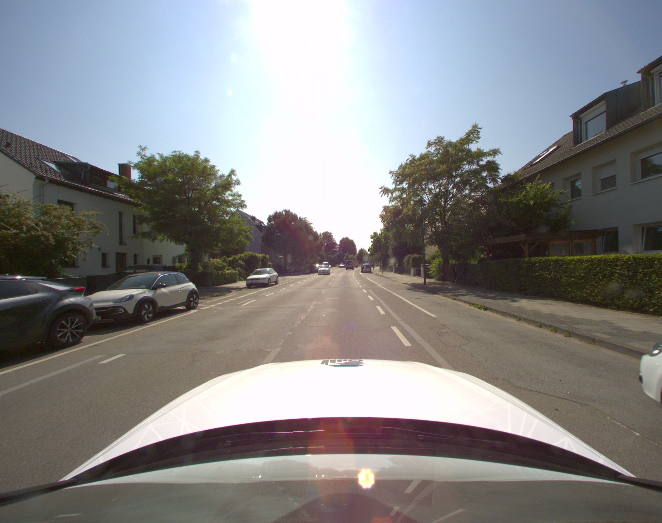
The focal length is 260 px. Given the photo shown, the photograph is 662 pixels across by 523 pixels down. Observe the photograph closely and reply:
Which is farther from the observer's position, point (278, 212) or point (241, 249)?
point (278, 212)

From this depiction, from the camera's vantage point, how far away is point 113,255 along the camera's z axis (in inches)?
736

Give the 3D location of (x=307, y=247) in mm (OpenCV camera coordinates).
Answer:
(-5178, -2914, 56170)

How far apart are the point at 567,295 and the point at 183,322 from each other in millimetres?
11938

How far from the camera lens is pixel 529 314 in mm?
6740

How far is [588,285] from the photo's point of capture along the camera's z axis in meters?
7.56

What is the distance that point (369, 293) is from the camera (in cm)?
1292

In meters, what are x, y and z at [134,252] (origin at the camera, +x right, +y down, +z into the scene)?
(-15.51, -0.72, 20.66)

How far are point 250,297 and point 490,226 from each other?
13.3 meters

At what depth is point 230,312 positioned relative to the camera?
847cm

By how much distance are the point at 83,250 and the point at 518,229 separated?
20443 millimetres

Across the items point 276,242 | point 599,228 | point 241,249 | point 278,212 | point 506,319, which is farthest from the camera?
point 278,212

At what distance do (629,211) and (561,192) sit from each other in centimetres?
247

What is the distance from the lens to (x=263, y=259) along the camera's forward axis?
110 feet

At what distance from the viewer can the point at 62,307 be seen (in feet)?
18.3

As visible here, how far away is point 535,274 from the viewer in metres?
9.72

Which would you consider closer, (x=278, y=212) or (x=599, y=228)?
(x=599, y=228)

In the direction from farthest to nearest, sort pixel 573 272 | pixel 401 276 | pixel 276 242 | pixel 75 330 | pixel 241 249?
pixel 276 242, pixel 241 249, pixel 401 276, pixel 573 272, pixel 75 330

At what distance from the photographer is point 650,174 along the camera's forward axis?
1058 centimetres

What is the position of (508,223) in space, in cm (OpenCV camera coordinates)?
(983, -207, 1383)

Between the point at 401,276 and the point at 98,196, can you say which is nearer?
the point at 98,196

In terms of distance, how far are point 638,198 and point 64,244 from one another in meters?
22.6

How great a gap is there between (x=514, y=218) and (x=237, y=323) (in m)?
13.8
